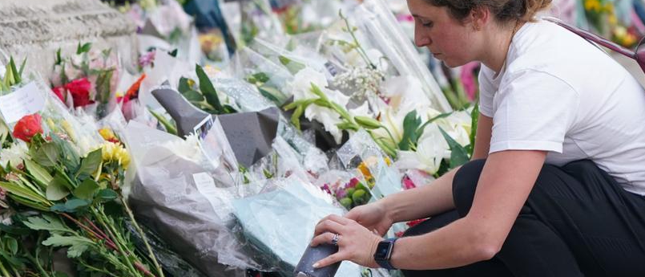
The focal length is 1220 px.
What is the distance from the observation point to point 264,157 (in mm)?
3371

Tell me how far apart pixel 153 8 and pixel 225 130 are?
198cm

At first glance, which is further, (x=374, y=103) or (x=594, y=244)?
(x=374, y=103)

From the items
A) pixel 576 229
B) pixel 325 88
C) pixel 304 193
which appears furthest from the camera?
pixel 325 88

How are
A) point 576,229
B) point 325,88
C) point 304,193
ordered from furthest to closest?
point 325,88 → point 304,193 → point 576,229

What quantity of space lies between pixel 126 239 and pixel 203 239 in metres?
0.18

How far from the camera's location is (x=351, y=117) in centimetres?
358

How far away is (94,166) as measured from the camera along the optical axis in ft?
9.35

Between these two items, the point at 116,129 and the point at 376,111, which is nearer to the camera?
the point at 116,129

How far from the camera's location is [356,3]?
6631 mm

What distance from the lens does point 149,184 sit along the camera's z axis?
2.91 meters

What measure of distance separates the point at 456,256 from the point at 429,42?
0.45m

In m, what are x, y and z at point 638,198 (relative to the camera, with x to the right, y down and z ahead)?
(0.65, 0.12, 2.52)

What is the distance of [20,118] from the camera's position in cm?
311

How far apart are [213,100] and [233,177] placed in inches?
17.2

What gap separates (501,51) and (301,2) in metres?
4.25

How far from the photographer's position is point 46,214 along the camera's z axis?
2837 millimetres

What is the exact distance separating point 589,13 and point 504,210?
7921 millimetres

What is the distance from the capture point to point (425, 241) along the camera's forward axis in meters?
2.41

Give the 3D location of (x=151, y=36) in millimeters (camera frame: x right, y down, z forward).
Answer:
(-673, -399, 4795)

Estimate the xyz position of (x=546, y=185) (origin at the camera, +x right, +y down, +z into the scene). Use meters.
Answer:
(0.46, 0.10, 2.50)

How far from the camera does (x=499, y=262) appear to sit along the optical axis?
2589mm

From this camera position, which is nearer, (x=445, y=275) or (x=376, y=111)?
(x=445, y=275)
